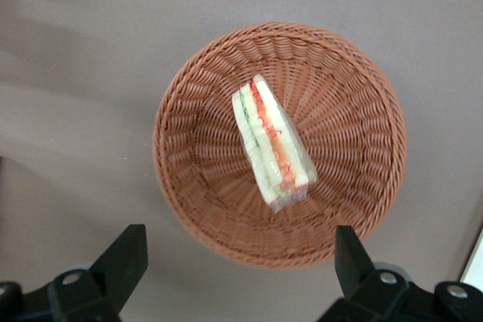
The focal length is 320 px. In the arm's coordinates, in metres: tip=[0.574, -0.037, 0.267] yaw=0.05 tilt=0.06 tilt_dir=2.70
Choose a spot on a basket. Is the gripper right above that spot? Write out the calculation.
Basket: pixel (340, 101)
Where the gripper would land: (261, 158)
Offset right in the image: about 0.093 m
Offset up in the image: about 0.049 m
Image right, in the arm's axes = (cos(yaw), sin(yaw)) = (cos(0.05), sin(0.05)) = (0.999, 0.050)
Image up, in the arm's axes = (-sin(yaw), cos(yaw)) = (-0.050, 0.999)
Move = offset right * image right + offset up * image up = 0.093 * (0.999, 0.050) + 0.049 * (-0.050, 0.999) = (0.090, 0.054) m
New position = tip + move = (0.574, -0.037) + (0.090, 0.054) = (0.664, 0.017) m
Distance to move = sqrt(0.090^2 + 0.054^2) = 0.105 m
Lined up (within 0.02 m)? 0.105 >= 0.02, so no
